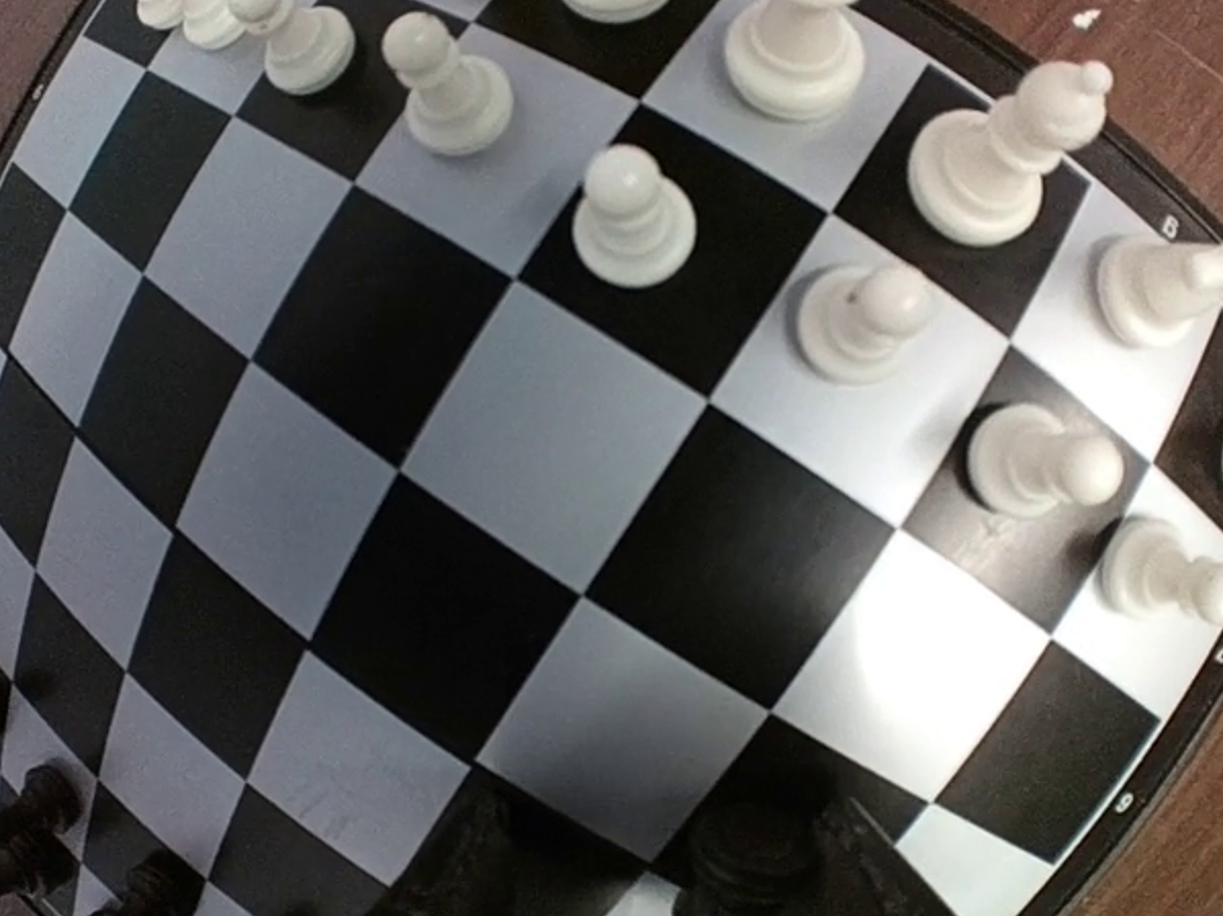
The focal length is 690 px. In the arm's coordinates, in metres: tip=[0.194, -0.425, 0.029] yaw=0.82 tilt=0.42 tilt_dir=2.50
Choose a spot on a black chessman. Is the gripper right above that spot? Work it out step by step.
Black chessman: at (751, 853)
Going straight down, the gripper lands at: (663, 827)
Gap right in the image ≈ 0.012 m
Gap up in the image ≈ 0.002 m
Image right, in the arm's axes = (cos(yaw), sin(yaw)) = (cos(0.82), sin(0.82)) = (0.682, 0.731)
Image up, in the arm's axes = (-sin(yaw), cos(yaw)) = (-0.731, 0.682)
Move = gap right × image right + gap up × image up = 0.012 × (0.682, 0.731) + 0.002 × (-0.731, 0.682) = (0.007, 0.010) m
Goal = tip + move = (0.194, -0.425) + (0.007, 0.010) = (0.201, -0.415) m
Distance to move = √(0.007² + 0.010²) = 0.012 m
Lined up (within 0.02 m)? 0.012 < 0.02, so yes
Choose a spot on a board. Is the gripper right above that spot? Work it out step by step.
Board: at (383, 518)
Going straight down, the gripper lands at: (663, 827)
Gap right in the image ≈ -0.040 m
Gap up in the image ≈ 0.047 m
Image right, in the arm's axes = (cos(yaw), sin(yaw)) = (cos(0.82), sin(0.82)) = (0.682, 0.731)
Image up, in the arm's axes = (-sin(yaw), cos(yaw)) = (-0.731, 0.682)
Move = gap right × image right + gap up × image up = -0.040 × (0.682, 0.731) + 0.047 × (-0.731, 0.682) = (-0.062, 0.003) m
Goal = tip + move = (0.194, -0.425) + (-0.062, 0.003) = (0.132, -0.422) m
Distance to move = √((-0.062)² + 0.003²) = 0.062 m
Lined up (within 0.02 m)? 0.062 ≥ 0.02, so no
